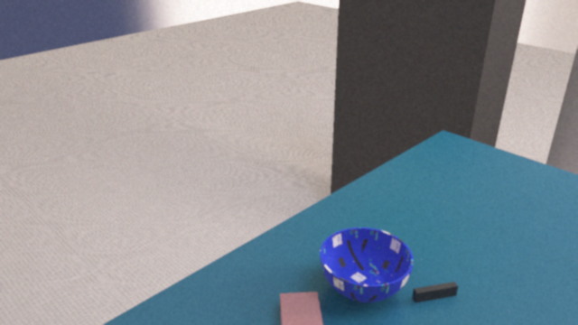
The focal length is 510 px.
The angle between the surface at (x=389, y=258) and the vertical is 32 degrees.
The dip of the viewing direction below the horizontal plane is 28 degrees.
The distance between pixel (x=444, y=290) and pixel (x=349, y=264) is 139mm.
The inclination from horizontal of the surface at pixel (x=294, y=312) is 0 degrees.
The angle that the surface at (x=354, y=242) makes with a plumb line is 20 degrees.
